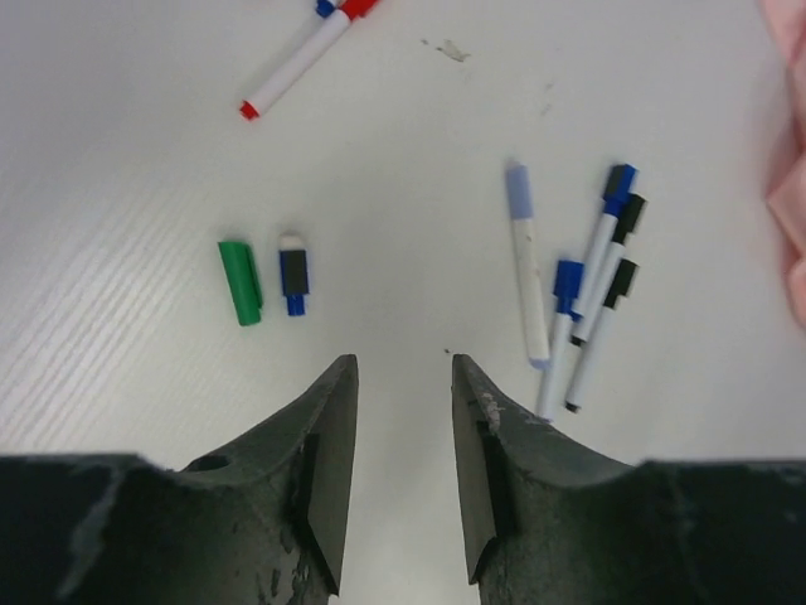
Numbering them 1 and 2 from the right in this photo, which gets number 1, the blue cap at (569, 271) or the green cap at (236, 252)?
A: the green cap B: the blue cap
B
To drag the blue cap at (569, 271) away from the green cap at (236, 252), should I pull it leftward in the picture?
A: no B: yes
A
